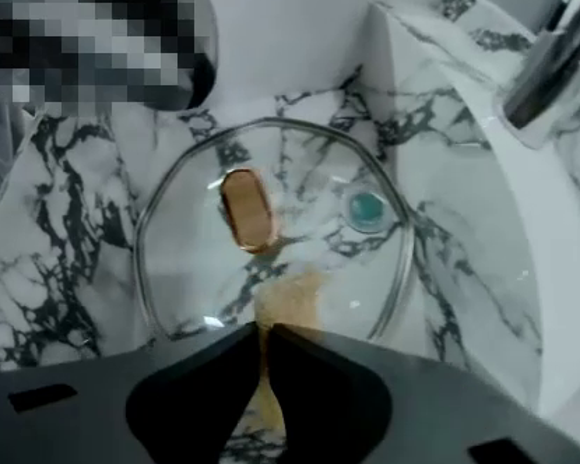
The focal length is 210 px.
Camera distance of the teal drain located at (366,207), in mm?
Approximately 223 mm.

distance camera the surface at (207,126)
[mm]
Maybe 271 mm.

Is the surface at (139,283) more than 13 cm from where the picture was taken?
Yes

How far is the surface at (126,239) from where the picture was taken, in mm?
It's roughly 199 mm from the lens.

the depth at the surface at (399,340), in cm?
Looks like 18 cm.

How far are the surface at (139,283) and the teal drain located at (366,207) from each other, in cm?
Roughly 27 cm.

